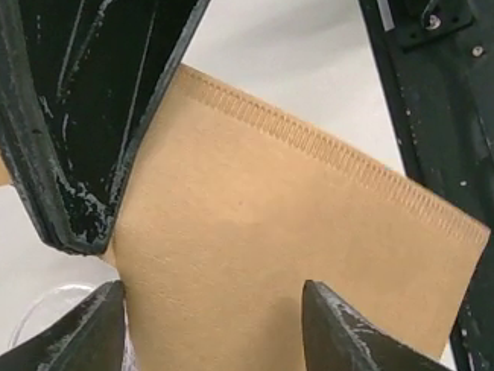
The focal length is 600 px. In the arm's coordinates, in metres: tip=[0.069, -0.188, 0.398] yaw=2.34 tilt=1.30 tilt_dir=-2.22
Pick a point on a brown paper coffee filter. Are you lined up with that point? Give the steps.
Brown paper coffee filter: at (250, 204)
Spot straight below the gripper: (222, 298)
Gap right in the image ≈ 0.011 m
Gap up in the image ≈ 0.023 m
Image right, in the arm's axes = (cos(yaw), sin(yaw)) = (cos(2.34), sin(2.34)) = (-0.696, 0.718)
Image up, in the arm's axes = (-sin(yaw), cos(yaw)) = (-0.718, -0.696)
Move = gap right * image right + gap up * image up = 0.011 * (-0.696, 0.718) + 0.023 * (-0.718, -0.696) = (-0.024, -0.008) m
Goal = tip + move = (0.069, -0.188) + (-0.024, -0.008) = (0.045, -0.196) m
Length of the move = sqrt((-0.024)^2 + (-0.008)^2) = 0.025 m
Lined up (within 0.02 m)? 0.025 >= 0.02, so no
